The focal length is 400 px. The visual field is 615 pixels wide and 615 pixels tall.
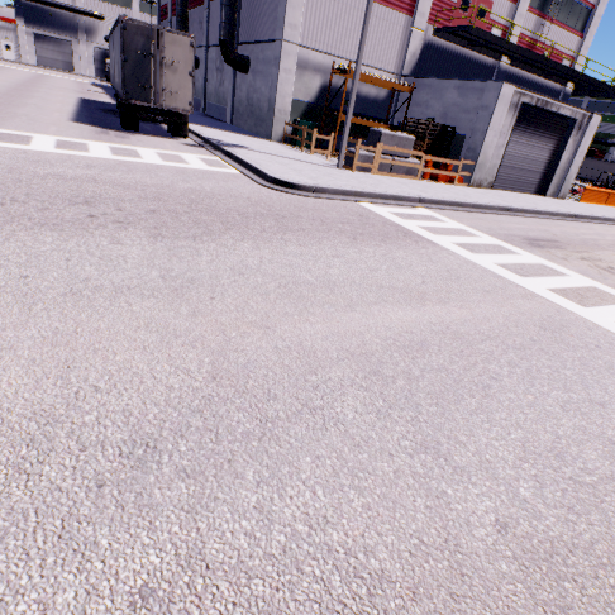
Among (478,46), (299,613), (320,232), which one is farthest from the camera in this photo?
(478,46)

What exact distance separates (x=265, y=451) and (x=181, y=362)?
132cm

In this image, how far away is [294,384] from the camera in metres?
3.80

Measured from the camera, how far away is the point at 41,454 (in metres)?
2.72

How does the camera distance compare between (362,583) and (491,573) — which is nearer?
(362,583)

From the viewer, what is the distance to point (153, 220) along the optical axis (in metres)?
7.56

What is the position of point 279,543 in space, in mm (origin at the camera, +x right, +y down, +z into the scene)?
(-161, 1406, 2372)

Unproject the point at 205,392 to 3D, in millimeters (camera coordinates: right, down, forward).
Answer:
(-857, 740, 3504)

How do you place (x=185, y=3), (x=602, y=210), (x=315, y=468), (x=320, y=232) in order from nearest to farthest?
(x=315, y=468), (x=320, y=232), (x=602, y=210), (x=185, y=3)

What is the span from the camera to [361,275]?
681 cm

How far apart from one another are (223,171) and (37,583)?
1288 centimetres

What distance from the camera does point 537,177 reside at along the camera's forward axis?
23.7 meters

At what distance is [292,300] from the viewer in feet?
17.9

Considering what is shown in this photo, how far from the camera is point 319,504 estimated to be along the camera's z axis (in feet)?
8.71

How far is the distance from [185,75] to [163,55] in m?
0.98

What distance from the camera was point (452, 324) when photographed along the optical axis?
5.61 m

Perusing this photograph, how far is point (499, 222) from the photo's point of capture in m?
14.4

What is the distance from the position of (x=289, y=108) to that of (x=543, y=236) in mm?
15970

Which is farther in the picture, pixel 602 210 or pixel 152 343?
pixel 602 210

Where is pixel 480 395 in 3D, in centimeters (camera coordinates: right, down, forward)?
(182, 93, 411)

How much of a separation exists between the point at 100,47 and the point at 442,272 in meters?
84.7

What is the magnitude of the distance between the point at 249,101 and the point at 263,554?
28.6 metres

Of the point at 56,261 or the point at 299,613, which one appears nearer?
the point at 299,613
